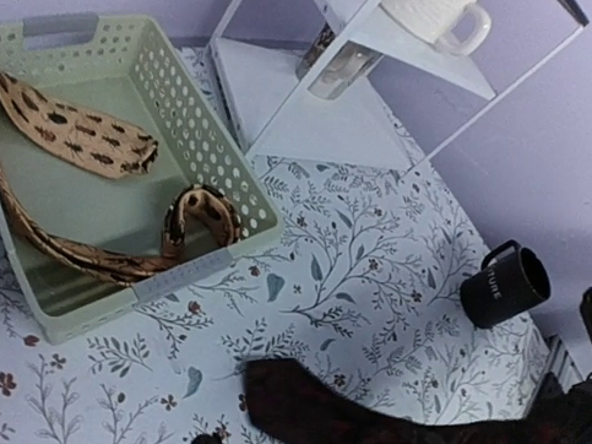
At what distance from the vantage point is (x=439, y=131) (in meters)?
0.77

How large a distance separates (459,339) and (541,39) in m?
0.51

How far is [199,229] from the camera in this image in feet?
1.26

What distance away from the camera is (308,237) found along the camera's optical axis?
472 mm

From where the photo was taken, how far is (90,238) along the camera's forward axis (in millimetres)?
331

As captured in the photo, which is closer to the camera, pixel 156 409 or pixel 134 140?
pixel 156 409

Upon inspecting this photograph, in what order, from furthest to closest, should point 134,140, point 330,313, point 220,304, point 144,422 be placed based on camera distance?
point 330,313, point 134,140, point 220,304, point 144,422

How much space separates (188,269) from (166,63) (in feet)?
0.77

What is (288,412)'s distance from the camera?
0.33 m

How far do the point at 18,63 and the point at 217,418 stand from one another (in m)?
0.38

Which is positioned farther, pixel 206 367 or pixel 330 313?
pixel 330 313

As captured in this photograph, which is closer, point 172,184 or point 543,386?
point 172,184

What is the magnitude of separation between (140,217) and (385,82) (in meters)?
0.64

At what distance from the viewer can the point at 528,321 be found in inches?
25.64

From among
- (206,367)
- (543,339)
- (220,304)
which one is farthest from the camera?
(543,339)

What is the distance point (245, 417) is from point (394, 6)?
432 millimetres

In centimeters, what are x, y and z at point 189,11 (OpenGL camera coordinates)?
(-15.0, 29.2, -52.1)

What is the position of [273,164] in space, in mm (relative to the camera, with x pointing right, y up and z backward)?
(-27, 69, -503)

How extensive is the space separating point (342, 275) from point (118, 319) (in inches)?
9.94

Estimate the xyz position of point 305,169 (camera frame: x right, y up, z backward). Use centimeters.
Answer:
(1.2, 6.7, -53.2)

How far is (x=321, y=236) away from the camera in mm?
485

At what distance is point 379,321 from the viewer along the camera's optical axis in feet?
1.52

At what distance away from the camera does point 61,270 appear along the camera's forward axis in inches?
11.89
